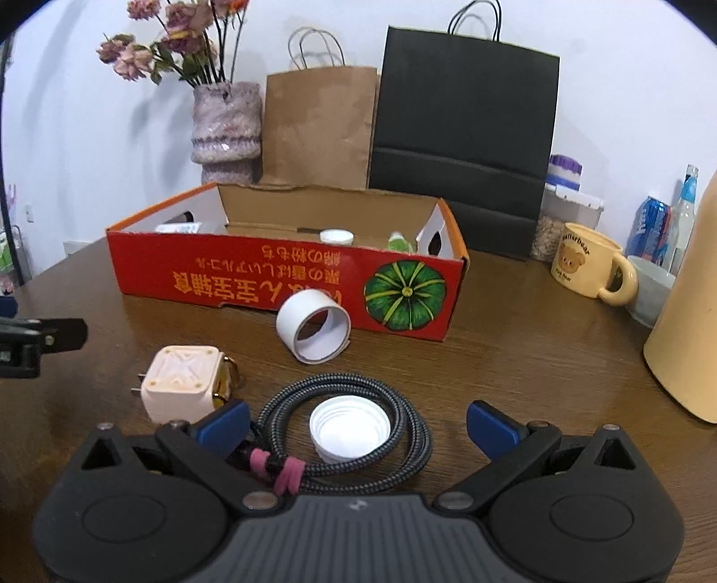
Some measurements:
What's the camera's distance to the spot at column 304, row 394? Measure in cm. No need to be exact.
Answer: 18 centimetres
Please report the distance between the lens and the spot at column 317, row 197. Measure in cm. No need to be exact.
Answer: 42 centimetres
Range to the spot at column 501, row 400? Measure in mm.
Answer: 204 millimetres
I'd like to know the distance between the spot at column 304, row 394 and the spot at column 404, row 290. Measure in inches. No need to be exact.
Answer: 4 inches
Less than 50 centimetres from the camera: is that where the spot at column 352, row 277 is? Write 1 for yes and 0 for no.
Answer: 1
